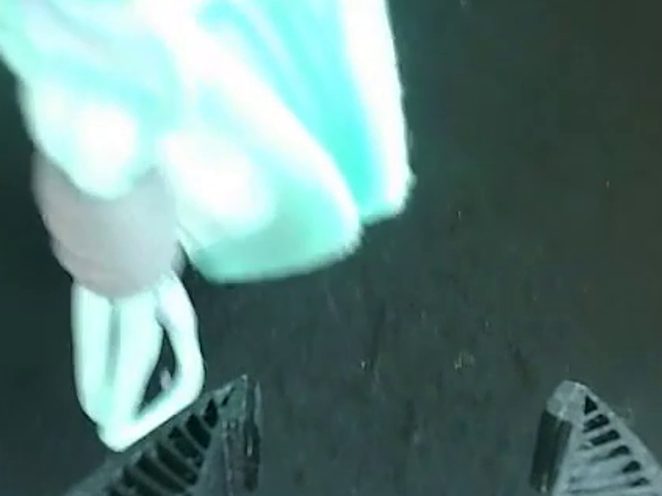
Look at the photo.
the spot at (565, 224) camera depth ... 31.5 cm
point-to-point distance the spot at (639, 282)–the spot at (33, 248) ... 25.0 cm
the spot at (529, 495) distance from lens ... 26.5 cm
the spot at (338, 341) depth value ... 26.7 cm
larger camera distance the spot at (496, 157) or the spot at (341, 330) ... the spot at (496, 157)
